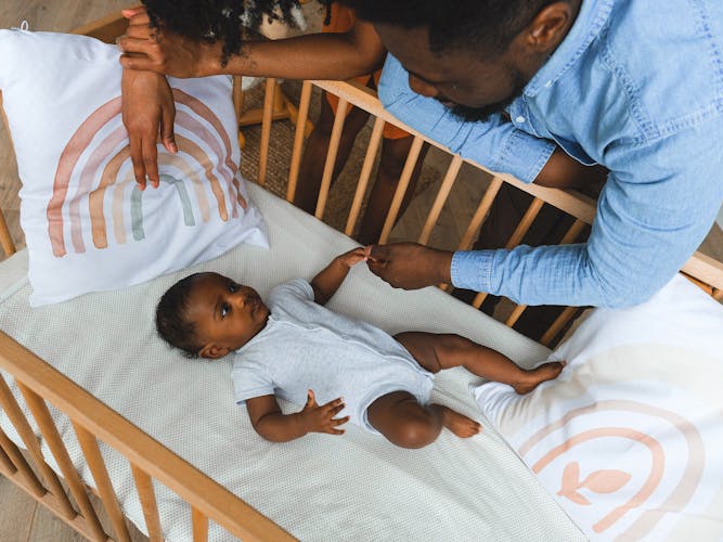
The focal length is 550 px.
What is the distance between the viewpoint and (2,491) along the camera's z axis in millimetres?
1161

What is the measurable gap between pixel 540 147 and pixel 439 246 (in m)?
1.00

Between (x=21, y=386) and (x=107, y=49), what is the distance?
2.03 ft

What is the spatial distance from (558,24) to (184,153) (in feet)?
2.49

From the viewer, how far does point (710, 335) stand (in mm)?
912

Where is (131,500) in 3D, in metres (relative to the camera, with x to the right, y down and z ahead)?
(-0.37, 0.37, 0.87)

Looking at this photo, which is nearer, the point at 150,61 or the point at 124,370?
the point at 150,61

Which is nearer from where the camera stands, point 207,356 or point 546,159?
point 546,159

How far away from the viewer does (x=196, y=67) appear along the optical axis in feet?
2.60

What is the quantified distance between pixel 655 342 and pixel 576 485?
0.27 m

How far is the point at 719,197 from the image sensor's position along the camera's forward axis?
0.64 meters

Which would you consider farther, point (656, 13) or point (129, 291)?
point (129, 291)

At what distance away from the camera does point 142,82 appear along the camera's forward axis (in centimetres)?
89

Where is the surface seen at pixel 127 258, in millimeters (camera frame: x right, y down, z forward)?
(-453, -24, 1048)

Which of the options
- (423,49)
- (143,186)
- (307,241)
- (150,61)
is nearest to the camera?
(423,49)

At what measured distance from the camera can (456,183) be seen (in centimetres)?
212

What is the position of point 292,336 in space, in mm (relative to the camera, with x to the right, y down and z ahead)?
(-134, 127, 1057)

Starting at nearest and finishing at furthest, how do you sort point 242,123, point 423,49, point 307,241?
point 423,49 < point 307,241 < point 242,123

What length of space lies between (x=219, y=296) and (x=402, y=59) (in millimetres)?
640

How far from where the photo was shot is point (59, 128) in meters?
0.89

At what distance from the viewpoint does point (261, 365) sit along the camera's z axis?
40.1 inches

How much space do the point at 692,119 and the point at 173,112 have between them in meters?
0.77

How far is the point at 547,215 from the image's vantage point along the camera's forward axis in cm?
123
